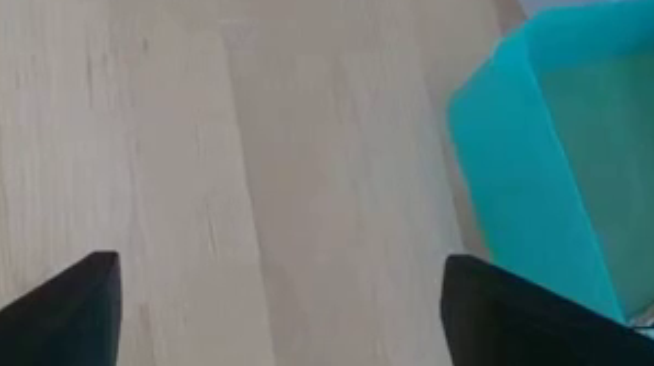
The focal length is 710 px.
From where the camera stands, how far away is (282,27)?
1.020 ft

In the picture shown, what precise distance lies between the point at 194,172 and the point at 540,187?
13.2 centimetres

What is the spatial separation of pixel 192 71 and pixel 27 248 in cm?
9.7

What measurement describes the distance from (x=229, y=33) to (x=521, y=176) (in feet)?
0.430

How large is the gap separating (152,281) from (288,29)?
0.409 feet

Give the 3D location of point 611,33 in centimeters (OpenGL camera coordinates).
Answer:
(12.3, 6.6, -33.1)

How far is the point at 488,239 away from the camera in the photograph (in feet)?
1.057

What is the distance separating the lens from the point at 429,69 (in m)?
0.337

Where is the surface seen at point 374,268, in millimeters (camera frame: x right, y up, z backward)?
(18, -35, -302)

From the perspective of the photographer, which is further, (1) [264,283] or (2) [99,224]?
(1) [264,283]

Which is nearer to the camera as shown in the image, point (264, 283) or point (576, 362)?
point (576, 362)

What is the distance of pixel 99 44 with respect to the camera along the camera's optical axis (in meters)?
0.276

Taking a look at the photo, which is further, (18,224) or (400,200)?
(400,200)

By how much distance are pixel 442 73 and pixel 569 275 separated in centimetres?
11.0

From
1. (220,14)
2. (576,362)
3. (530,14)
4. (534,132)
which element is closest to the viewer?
(576,362)

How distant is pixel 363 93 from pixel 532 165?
7.8 cm

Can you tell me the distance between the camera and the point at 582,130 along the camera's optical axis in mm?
361

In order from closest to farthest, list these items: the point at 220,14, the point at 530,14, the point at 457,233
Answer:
1. the point at 220,14
2. the point at 457,233
3. the point at 530,14

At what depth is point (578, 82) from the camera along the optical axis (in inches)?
14.42

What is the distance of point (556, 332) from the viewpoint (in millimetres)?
83

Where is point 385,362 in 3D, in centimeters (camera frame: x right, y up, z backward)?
(2.2, -7.2, -29.4)

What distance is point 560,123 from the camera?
35.7 centimetres

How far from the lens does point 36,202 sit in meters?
0.252
